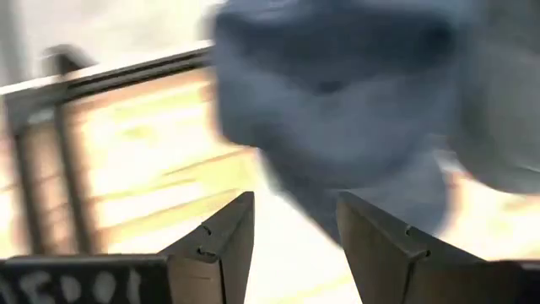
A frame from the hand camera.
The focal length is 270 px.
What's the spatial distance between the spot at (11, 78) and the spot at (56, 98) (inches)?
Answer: 2.9 inches
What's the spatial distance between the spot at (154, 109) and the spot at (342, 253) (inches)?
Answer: 13.5 inches
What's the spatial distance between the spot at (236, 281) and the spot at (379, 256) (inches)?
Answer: 1.6 inches
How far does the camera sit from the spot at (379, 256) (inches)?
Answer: 2.8 inches
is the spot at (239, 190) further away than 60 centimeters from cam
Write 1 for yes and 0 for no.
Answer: 0
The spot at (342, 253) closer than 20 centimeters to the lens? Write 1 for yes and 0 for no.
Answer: 0
